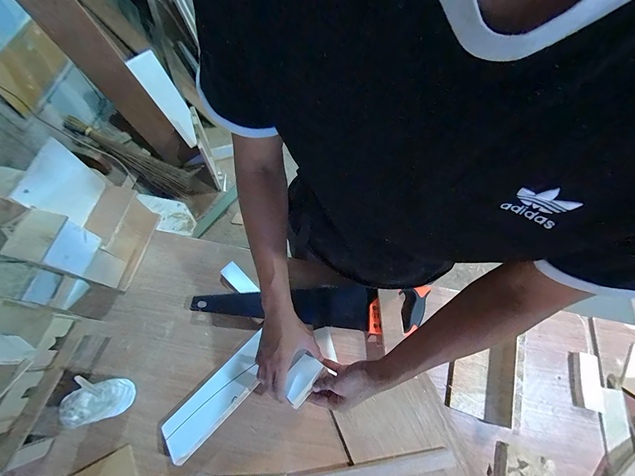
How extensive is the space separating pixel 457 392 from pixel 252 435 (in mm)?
425

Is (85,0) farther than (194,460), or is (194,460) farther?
(85,0)

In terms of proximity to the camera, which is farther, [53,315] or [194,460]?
[194,460]

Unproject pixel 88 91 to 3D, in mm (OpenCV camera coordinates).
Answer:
(-1078, -689, 1321)

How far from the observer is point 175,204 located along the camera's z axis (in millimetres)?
725

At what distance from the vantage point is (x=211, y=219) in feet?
4.934

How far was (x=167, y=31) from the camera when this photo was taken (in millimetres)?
1466

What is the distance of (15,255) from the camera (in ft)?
1.383

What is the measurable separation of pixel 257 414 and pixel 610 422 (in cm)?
72.0

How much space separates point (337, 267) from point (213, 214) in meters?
1.165

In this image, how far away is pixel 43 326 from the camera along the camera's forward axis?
0.457 meters

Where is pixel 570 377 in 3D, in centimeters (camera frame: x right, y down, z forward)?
(55.3, 30.5, 61.3)

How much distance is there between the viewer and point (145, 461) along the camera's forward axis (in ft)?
1.699

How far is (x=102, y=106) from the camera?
1395 millimetres

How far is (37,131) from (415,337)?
151.3 cm

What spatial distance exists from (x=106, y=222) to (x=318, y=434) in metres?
0.620

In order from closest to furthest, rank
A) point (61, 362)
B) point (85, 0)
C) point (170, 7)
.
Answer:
point (61, 362) < point (85, 0) < point (170, 7)

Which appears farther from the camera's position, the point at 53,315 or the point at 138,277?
the point at 138,277

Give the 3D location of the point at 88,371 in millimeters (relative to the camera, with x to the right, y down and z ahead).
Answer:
(-459, 268, 562)

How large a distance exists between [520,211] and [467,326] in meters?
0.209

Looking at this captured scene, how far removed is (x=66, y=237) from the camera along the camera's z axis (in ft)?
1.548

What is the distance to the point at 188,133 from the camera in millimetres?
1571

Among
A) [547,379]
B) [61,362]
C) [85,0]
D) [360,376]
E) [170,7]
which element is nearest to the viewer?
[360,376]
